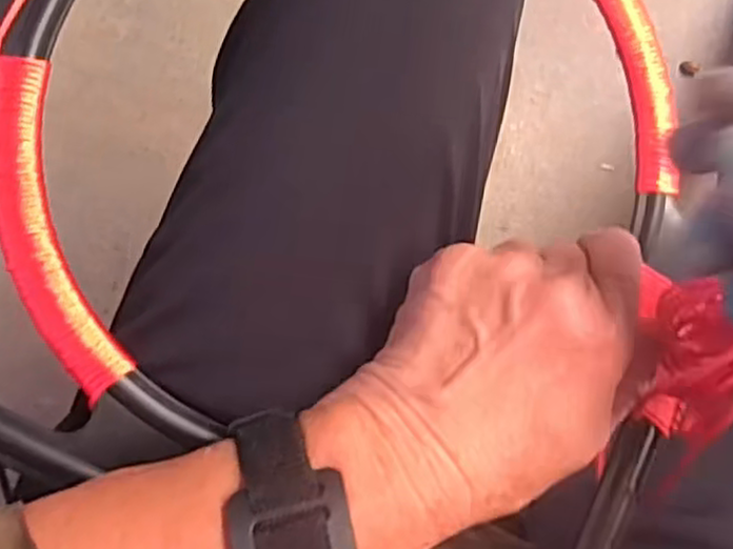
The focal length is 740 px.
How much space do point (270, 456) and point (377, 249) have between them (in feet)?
0.274

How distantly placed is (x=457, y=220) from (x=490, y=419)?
94 millimetres

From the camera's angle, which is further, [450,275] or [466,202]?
[466,202]

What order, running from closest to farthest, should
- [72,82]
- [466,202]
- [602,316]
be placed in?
[602,316] < [466,202] < [72,82]

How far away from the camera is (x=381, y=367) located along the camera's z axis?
0.271 meters

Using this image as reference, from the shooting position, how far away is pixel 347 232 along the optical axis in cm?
28.0

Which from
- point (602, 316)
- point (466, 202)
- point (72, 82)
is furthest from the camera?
point (72, 82)

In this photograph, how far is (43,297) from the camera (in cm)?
28.2

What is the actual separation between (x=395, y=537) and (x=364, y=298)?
8.1cm

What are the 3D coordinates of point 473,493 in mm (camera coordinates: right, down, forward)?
(36, 68, 259)

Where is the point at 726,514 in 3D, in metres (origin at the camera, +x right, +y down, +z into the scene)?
(0.179, 0.114, 0.391)

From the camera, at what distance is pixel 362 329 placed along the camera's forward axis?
287 millimetres

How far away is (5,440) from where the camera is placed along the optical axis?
0.924 feet

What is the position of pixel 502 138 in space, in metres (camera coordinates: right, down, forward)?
(0.148, -0.150, 0.780)

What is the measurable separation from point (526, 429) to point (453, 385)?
2.8 cm

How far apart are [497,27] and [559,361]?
5.44 inches

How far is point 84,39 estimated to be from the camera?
0.737m

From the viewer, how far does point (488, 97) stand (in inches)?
11.96

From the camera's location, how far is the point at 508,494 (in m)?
0.263

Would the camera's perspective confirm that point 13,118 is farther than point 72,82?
No

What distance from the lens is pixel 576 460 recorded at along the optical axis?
268 millimetres

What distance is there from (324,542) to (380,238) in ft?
0.347
